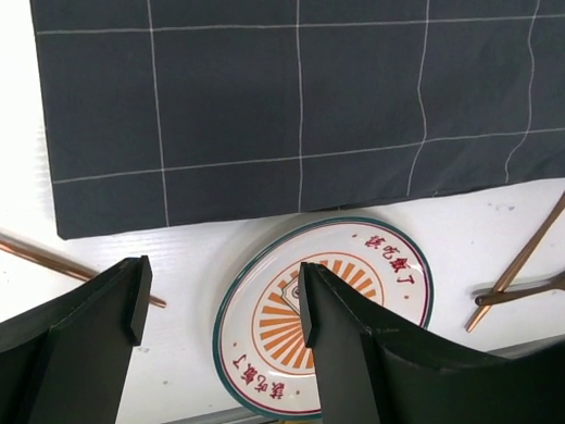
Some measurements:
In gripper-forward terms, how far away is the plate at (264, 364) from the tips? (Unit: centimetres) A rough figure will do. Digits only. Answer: 6
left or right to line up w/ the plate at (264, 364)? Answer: right
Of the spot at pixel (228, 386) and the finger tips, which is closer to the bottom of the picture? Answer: the spot at pixel (228, 386)
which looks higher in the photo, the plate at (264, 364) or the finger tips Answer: the finger tips
